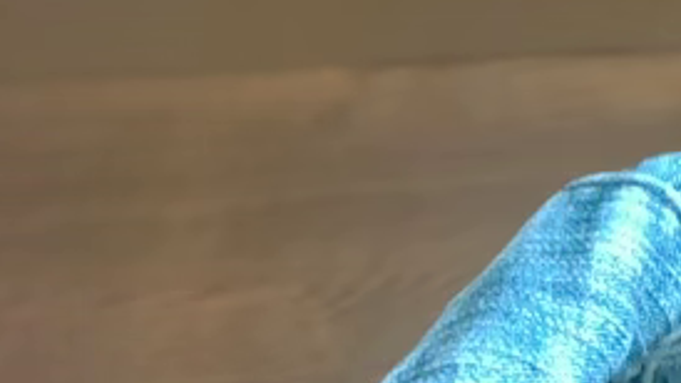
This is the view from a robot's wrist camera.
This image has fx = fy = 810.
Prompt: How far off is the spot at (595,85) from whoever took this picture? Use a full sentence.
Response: The estimated depth of the spot at (595,85) from the camera is 81.0 cm.

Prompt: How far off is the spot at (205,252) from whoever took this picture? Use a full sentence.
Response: The estimated depth of the spot at (205,252) from the camera is 74.9 cm.

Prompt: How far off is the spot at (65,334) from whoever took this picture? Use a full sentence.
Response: The estimated depth of the spot at (65,334) from the camera is 72.0 cm.

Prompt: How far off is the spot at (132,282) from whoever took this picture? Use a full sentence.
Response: The estimated depth of the spot at (132,282) from the camera is 74.0 cm.

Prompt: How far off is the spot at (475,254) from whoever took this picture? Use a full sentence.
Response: The estimated depth of the spot at (475,254) from the camera is 71.3 cm.

